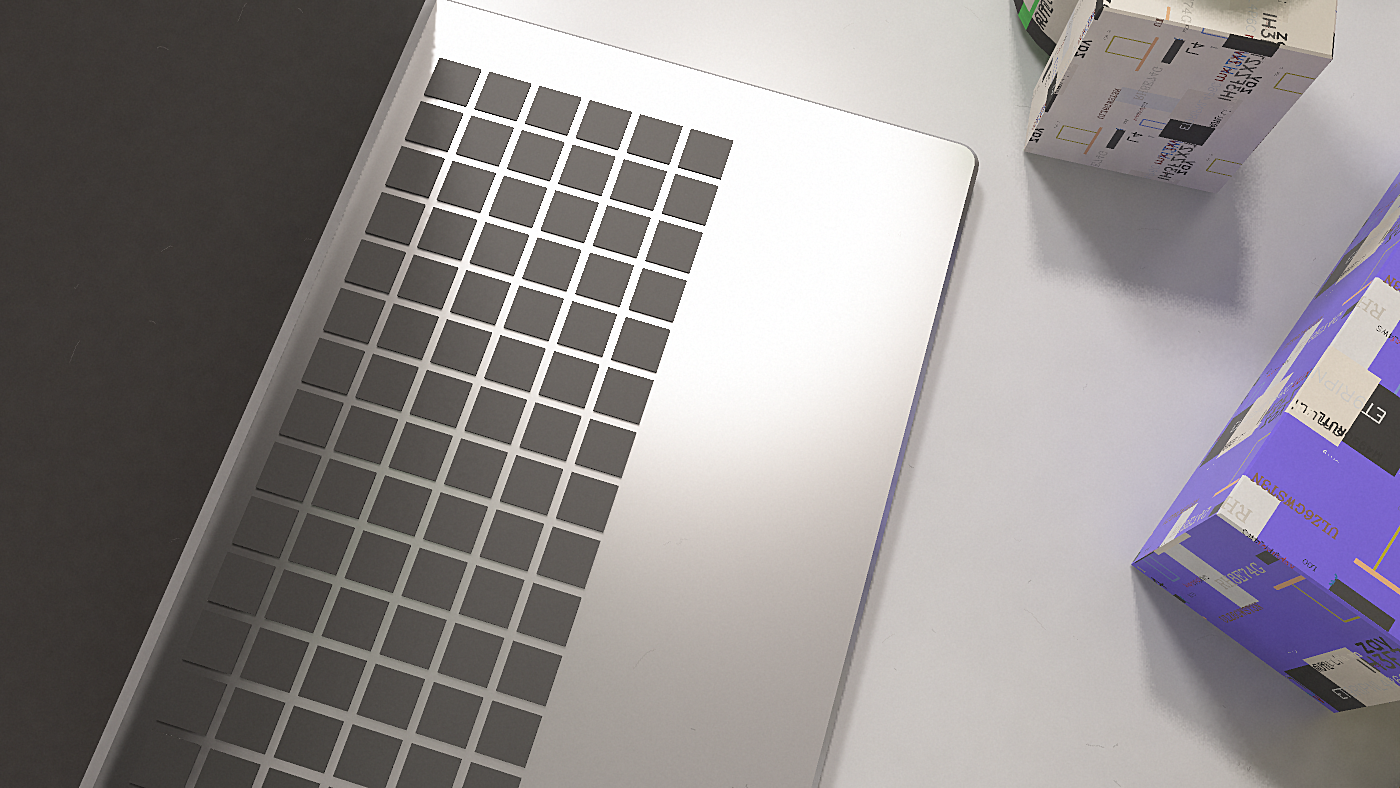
Report the depth value at the laptop at pixel [439, 399]. In centimetres, please. A rough figure will do.

43

How far is point [295, 629] from me, looking through this camera in centimetres? A rough figure will do.

41

Along the viewing direction, how far away is the box at pixel [1176, 84] in centimetres? A rough figure will do.

43

how far point [360, 414] from the box at pixel [1176, 84]
In centimetres, please. A rough figure will do.

29

At what distance from the camera does point [1147, 77] appear in centimetres? A rough figure will do.

43

